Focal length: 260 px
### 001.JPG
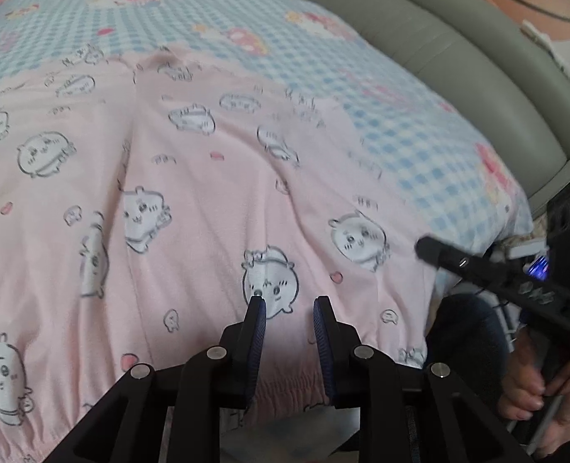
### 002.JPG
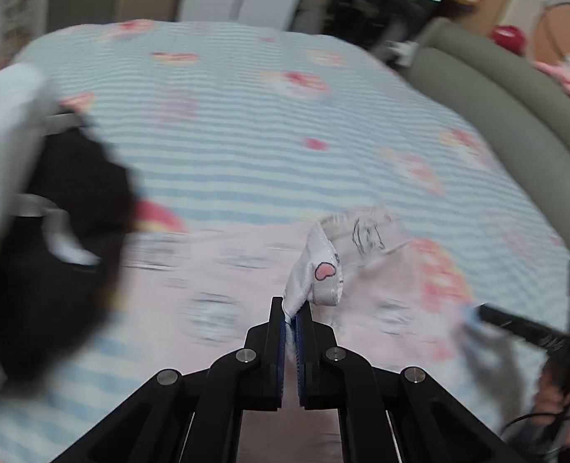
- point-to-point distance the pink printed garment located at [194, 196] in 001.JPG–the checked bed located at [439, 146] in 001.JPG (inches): 12.7
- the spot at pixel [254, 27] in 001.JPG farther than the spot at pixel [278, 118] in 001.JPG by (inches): 7.3
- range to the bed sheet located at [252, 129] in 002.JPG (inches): 15.6
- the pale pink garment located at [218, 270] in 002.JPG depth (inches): 8.9
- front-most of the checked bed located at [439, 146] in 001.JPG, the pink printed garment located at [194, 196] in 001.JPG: pink printed garment
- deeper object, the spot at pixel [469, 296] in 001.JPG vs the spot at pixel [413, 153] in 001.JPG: spot at pixel [413, 153] in 001.JPG
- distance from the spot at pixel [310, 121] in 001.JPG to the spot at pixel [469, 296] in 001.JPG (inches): 11.0
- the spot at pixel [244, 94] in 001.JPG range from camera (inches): 9.6
